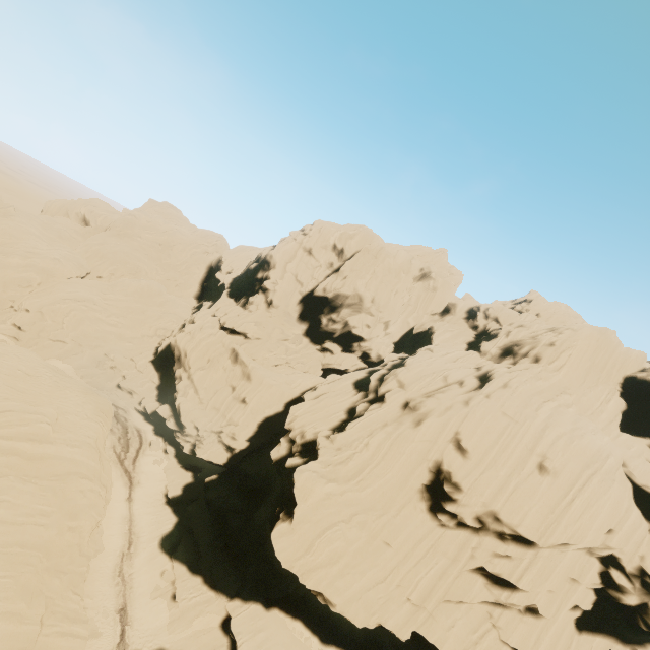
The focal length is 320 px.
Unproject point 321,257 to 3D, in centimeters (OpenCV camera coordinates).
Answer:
(-48, -921, 4431)

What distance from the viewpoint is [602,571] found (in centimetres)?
2500

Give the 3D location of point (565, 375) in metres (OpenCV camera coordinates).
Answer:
(24.30, 5.09, 32.88)

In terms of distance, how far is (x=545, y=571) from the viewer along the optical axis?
23.9 m

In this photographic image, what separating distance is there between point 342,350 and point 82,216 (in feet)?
204

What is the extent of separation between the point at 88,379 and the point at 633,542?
204 feet

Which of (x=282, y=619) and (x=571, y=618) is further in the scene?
(x=282, y=619)

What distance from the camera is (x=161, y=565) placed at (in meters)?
33.7

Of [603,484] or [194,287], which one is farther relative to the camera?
[194,287]

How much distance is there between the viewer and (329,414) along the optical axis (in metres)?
34.8

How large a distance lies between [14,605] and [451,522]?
2944 centimetres

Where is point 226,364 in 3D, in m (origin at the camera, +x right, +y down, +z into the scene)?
(-12.85, 5.13, 42.62)

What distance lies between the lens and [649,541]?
24.5m

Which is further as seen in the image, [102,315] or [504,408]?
[102,315]

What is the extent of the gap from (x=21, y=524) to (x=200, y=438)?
20484mm

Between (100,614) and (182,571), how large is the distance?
276 inches

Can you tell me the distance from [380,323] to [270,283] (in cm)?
1714

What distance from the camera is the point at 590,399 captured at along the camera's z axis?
103ft

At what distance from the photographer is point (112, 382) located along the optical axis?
48594 mm

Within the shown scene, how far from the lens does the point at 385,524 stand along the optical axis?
25.8 meters

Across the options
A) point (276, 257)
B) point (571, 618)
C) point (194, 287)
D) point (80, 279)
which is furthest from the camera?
point (194, 287)

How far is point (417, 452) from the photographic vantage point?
2756cm

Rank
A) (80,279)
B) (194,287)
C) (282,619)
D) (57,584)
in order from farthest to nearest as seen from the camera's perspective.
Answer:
(194,287) > (80,279) > (282,619) > (57,584)
